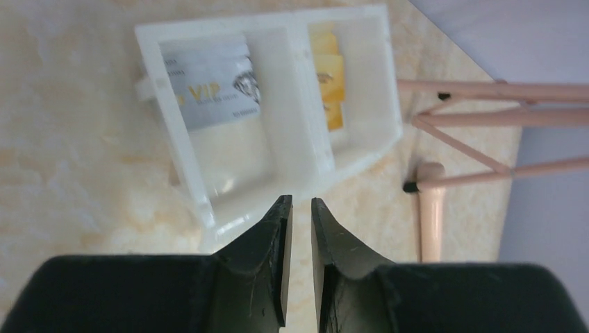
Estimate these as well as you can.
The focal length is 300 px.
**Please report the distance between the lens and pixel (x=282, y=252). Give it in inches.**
About 3.8 inches.

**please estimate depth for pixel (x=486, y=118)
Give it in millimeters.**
About 381 millimeters.

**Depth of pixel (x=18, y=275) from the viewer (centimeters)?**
About 21.9 centimeters.

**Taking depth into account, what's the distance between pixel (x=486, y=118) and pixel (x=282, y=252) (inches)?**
About 15.2 inches.

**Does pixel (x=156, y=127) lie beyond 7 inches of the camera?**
Yep.

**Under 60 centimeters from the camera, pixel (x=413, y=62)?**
Yep.

